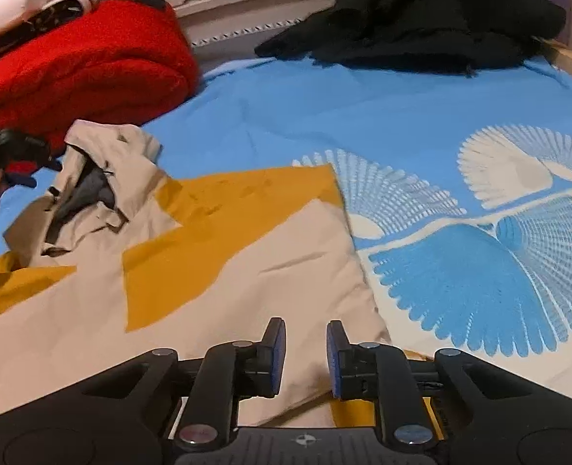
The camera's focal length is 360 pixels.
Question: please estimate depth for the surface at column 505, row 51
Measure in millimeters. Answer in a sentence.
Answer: I'd say 582mm.

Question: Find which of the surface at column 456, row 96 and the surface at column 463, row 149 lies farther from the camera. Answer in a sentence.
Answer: The surface at column 456, row 96 is the farther one.

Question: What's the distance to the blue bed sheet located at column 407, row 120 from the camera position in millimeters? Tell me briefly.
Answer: Roughly 498mm from the viewpoint.

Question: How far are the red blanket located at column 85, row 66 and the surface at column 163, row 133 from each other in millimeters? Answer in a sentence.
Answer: It's about 199mm.

